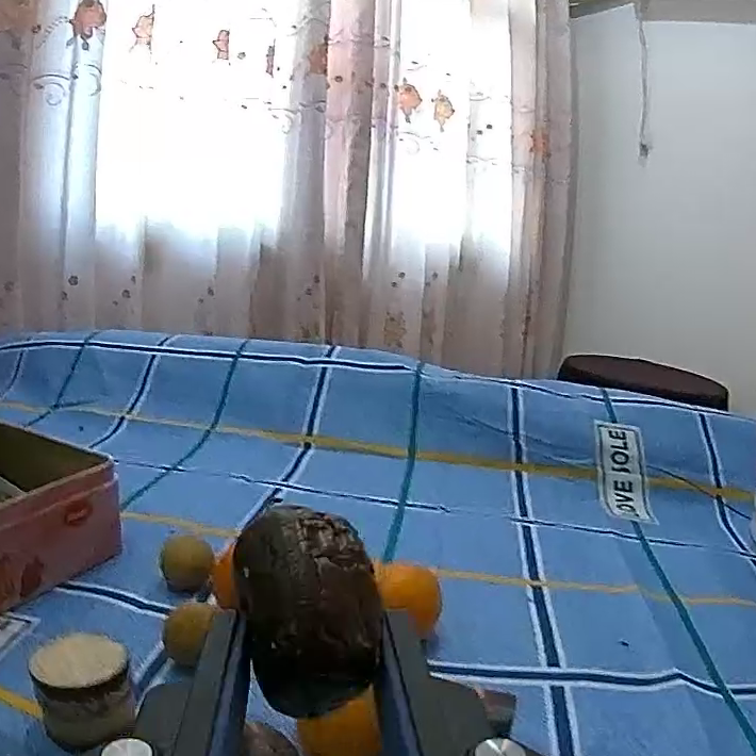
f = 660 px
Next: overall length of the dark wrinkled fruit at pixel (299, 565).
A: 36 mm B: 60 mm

A

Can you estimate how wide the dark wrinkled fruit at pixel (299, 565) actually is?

23 mm

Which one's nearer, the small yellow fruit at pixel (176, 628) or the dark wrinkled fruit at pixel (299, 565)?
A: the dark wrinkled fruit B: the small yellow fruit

A

